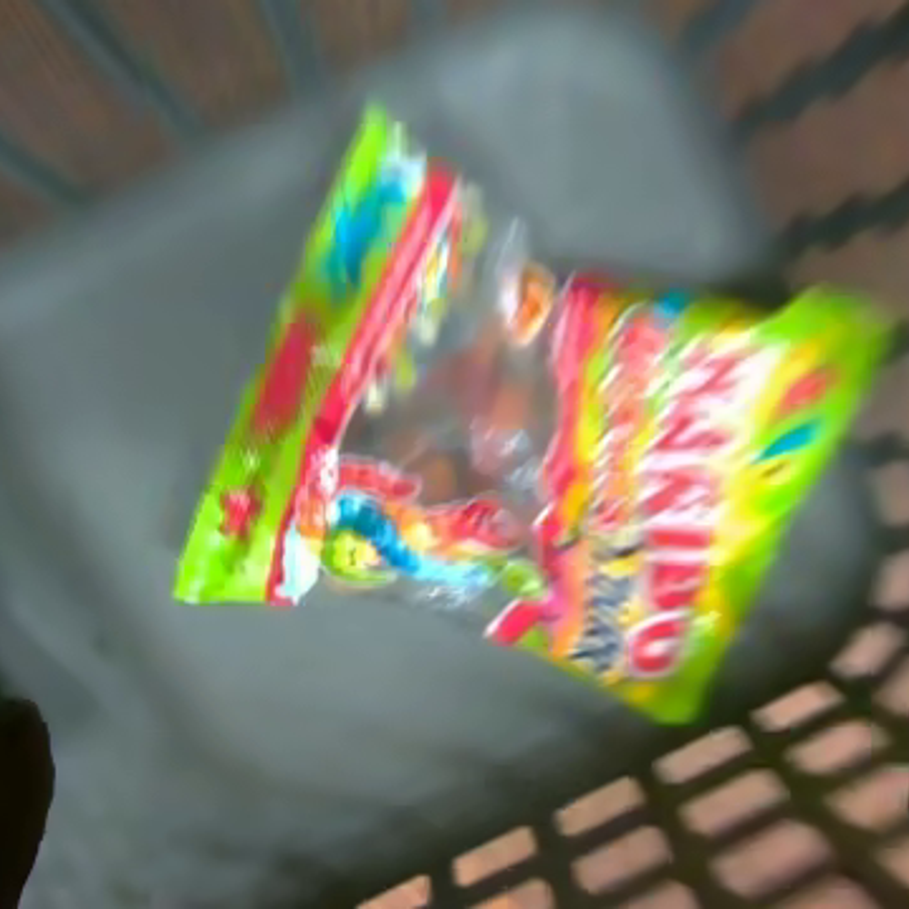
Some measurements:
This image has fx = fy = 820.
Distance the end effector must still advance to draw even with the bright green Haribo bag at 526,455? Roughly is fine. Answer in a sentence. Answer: In the gripper's forward direction, the gap from the tips to the bright green Haribo bag at 526,455 measures 15 centimetres.
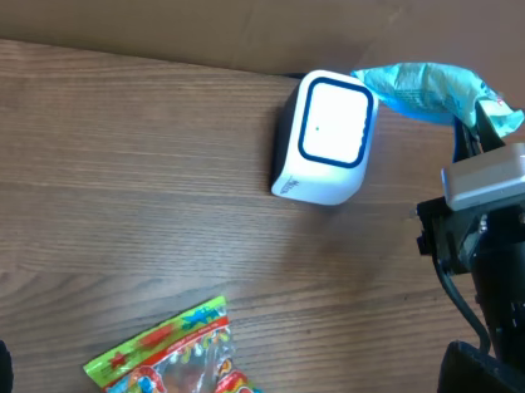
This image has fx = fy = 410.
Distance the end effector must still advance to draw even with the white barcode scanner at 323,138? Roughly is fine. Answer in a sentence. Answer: In the gripper's forward direction, the gap from the tips to the white barcode scanner at 323,138 measures 34 centimetres.
